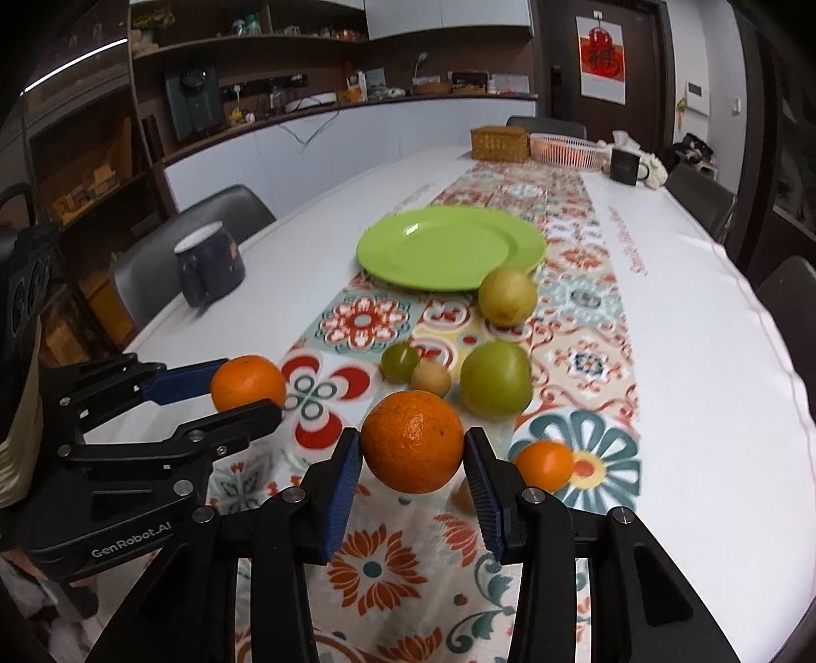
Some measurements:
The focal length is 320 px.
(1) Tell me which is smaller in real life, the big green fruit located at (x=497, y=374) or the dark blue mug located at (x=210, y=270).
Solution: The big green fruit.
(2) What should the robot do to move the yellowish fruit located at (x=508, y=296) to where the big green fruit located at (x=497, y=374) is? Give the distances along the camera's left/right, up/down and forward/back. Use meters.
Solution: 0.026 metres left, 0.055 metres down, 0.059 metres back.
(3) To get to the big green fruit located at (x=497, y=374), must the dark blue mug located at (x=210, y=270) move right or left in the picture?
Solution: Right.
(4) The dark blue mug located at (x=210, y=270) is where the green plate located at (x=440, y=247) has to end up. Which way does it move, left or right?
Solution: Left.
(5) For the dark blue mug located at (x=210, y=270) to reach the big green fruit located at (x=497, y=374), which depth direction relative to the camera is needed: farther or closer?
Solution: Closer.
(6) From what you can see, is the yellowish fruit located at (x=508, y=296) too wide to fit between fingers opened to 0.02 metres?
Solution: Yes.
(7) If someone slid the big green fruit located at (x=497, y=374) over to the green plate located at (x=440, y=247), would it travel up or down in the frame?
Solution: Up.
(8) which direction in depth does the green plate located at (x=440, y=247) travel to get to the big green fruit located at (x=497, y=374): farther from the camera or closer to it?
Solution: Closer.
